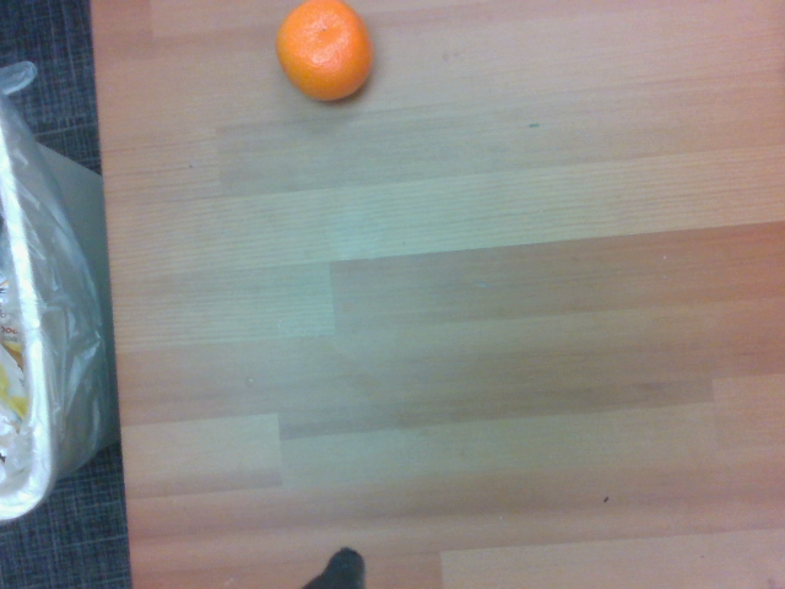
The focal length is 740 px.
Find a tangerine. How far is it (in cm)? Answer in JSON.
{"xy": [325, 48], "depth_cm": 40.4}
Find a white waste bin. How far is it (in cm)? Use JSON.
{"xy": [37, 307], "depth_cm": 49.4}
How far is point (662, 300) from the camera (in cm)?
42.8
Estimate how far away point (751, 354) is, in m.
0.425
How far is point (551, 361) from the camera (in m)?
0.428
